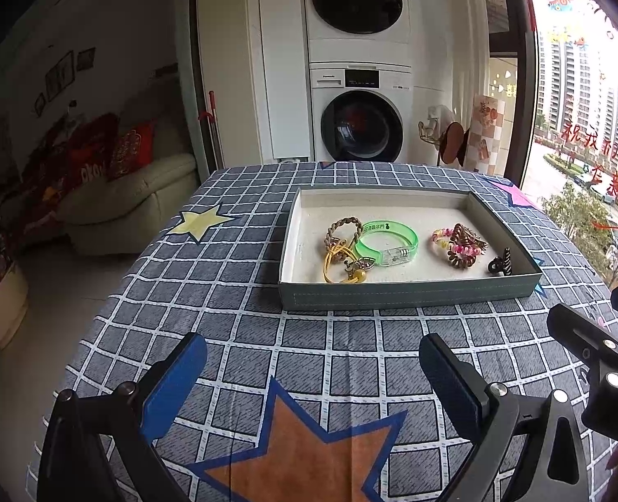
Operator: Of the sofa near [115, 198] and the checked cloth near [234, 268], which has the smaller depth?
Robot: Of the sofa near [115, 198] and the checked cloth near [234, 268], the one in front from the camera's view is the checked cloth.
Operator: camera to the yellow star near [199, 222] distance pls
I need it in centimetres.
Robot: The depth of the yellow star near [199, 222] is 39.3 cm.
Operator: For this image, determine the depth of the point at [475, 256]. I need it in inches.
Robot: The point at [475, 256] appears at a camera distance of 10.0 in.
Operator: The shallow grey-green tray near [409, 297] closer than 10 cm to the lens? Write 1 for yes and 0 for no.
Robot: 0
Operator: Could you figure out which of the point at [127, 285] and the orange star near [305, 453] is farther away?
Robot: Comparing how far the point at [127, 285] and the orange star near [305, 453] are from the camera, the farther is the point at [127, 285].
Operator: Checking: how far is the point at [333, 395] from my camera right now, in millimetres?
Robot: The distance from the camera to the point at [333, 395] is 165 mm.
